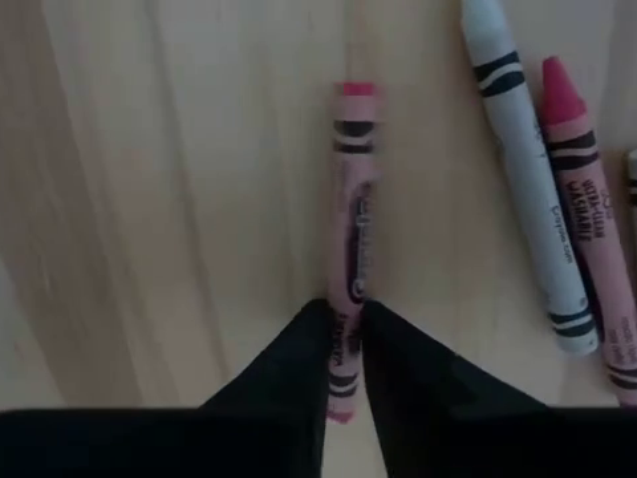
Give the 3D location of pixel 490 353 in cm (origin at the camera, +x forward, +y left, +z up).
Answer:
(11.2, -4.4, -3.0)

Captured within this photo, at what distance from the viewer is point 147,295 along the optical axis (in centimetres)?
10.8

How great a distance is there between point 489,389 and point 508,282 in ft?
0.163

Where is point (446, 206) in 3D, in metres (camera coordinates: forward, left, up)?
(0.100, -0.029, 0.007)

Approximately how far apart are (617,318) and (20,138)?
145 millimetres

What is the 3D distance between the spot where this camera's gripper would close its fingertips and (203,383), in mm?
44

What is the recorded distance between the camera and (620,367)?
0.108 m

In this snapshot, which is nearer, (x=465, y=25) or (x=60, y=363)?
(x=465, y=25)

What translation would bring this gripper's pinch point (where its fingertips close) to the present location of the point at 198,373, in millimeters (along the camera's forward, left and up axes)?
(5, 40, -17)

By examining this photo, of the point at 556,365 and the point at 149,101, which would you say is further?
the point at 556,365

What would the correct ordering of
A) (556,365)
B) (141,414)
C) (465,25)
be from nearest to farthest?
(141,414), (465,25), (556,365)

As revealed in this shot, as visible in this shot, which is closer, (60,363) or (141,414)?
(141,414)

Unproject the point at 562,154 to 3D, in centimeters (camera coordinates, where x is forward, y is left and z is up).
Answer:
(9.1, -5.1, 1.8)

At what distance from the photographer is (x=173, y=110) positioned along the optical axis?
94mm

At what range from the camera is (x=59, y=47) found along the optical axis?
9.0 centimetres

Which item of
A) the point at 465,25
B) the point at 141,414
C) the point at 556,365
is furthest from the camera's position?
the point at 556,365

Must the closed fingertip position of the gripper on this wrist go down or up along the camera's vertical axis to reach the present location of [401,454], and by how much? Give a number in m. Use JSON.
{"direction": "down", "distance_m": 0.018}

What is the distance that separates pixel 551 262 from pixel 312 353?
2.35 inches

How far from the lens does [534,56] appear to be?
0.090 metres

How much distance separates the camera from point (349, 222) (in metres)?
0.091

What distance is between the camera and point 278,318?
109 millimetres

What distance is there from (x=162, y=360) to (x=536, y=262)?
96 millimetres

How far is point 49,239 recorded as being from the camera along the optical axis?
10.3 cm

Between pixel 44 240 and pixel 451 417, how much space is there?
0.326 feet

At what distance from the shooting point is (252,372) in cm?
6.7

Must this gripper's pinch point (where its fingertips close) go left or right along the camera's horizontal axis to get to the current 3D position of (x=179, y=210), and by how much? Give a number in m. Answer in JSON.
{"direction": "left", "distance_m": 0.040}
